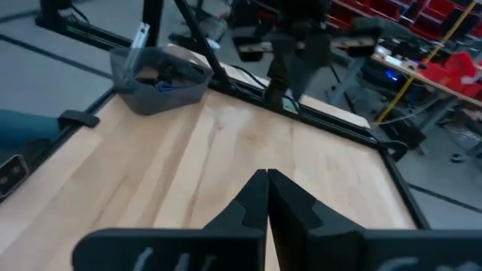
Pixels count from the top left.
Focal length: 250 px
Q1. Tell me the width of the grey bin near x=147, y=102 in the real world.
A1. About 20.0 centimeters.

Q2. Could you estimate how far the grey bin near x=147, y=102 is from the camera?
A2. The depth is 48.2 centimeters.

